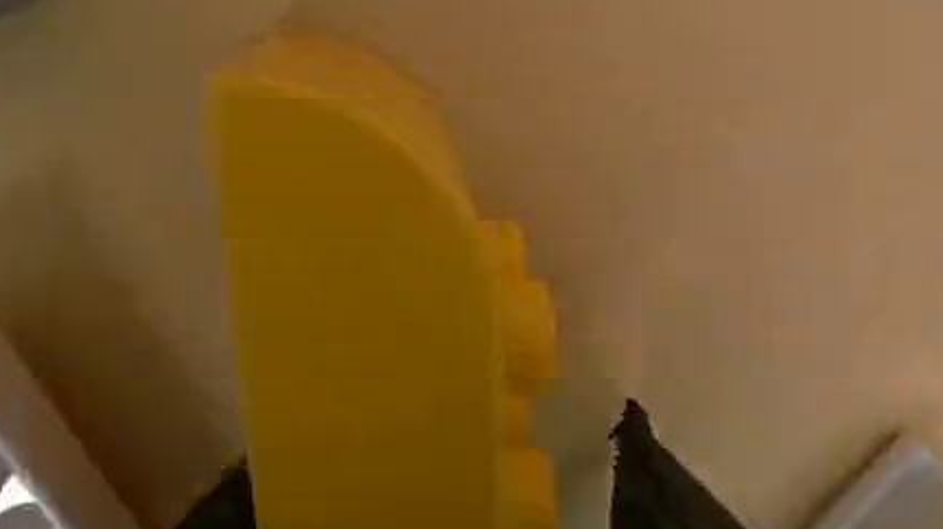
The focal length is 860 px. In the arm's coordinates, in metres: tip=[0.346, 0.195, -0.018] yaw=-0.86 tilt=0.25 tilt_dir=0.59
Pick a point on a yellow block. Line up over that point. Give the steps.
Yellow block: at (353, 363)
Where the gripper would land: (454, 486)
Gap right in the picture ≈ -0.009 m
Gap up in the picture ≈ 0.025 m
Picture right, in the arm's axes = (cos(yaw), sin(yaw)) = (cos(-0.86), sin(-0.86)) = (0.652, -0.758)
Picture up, in the arm's axes = (-sin(yaw), cos(yaw)) = (0.758, 0.652)
Move = gap right * picture right + gap up * picture up = -0.009 * (0.652, -0.758) + 0.025 * (0.758, 0.652) = (0.013, 0.023) m
Target = tip + move = (0.346, 0.195) + (0.013, 0.023) = (0.359, 0.218) m
Length of the move = sqrt(0.013^2 + 0.023^2) = 0.026 m
Lined up already (within 0.02 m)? 0.026 >= 0.02, so no
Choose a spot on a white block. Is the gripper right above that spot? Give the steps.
White block: at (51, 433)
Where the gripper would land: (454, 486)
Gap right in the picture ≈ -0.044 m
Gap up in the picture ≈ 0.007 m
Picture right, in the arm's axes = (cos(yaw), sin(yaw)) = (cos(-0.86), sin(-0.86)) = (0.652, -0.758)
Picture up, in the arm's axes = (-sin(yaw), cos(yaw)) = (0.758, 0.652)
Move = gap right * picture right + gap up * picture up = -0.044 * (0.652, -0.758) + 0.007 * (0.758, 0.652) = (-0.023, 0.038) m
Target = tip + move = (0.346, 0.195) + (-0.023, 0.038) = (0.323, 0.233) m
Length of the move = sqrt((-0.023)^2 + 0.038^2) = 0.044 m
Lined up (within 0.02 m)? 0.044 >= 0.02, so no
